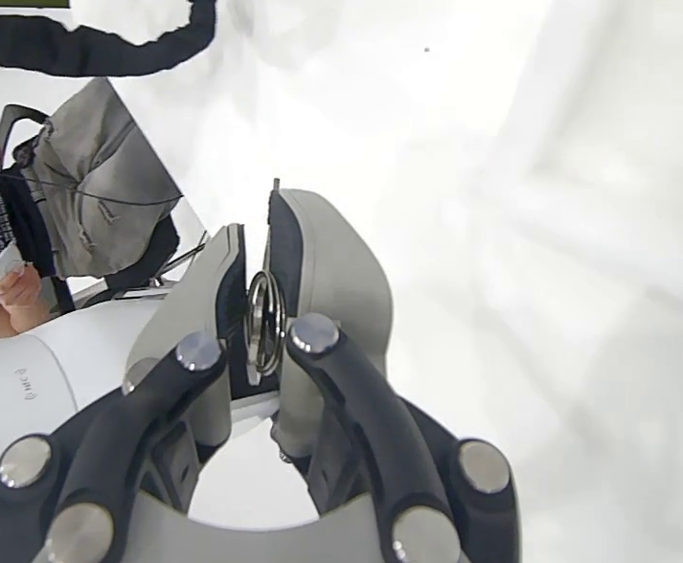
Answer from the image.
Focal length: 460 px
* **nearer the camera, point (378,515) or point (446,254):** Point (378,515).
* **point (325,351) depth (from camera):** 84 millimeters.
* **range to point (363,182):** 347 millimeters.
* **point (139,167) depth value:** 826 millimeters.
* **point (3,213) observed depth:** 869 millimeters.
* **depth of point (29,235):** 912 millimeters.
